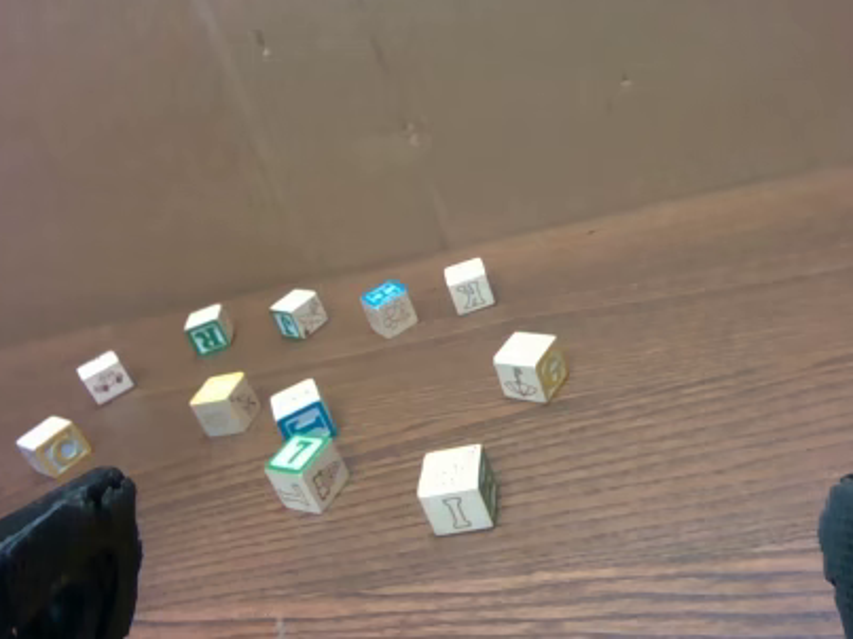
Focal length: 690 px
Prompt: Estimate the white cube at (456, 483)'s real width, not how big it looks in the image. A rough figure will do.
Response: The real width of the white cube at (456, 483) is roughly 36 mm.

